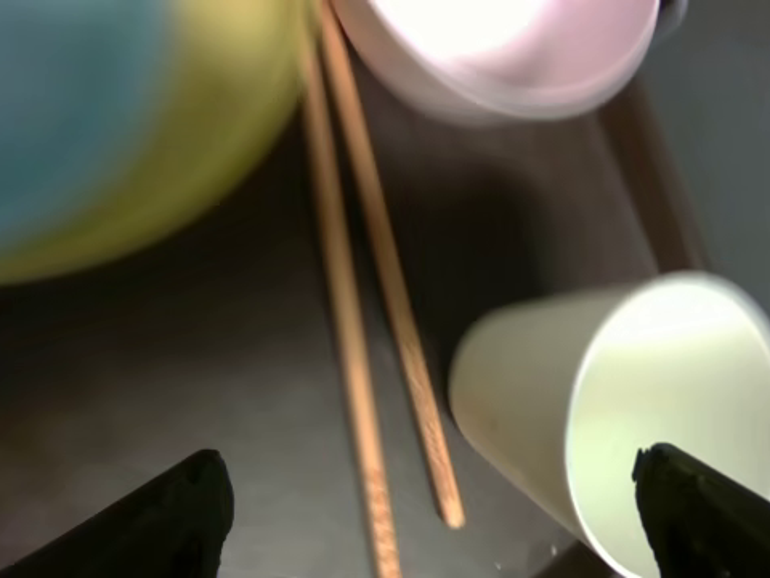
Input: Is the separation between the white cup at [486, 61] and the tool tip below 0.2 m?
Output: yes
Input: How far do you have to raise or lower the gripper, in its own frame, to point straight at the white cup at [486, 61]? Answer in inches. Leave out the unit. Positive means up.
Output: 2.5
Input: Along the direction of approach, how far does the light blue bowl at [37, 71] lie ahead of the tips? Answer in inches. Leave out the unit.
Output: 3.3
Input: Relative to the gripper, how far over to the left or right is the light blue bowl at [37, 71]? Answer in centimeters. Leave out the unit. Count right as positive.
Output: -10.8
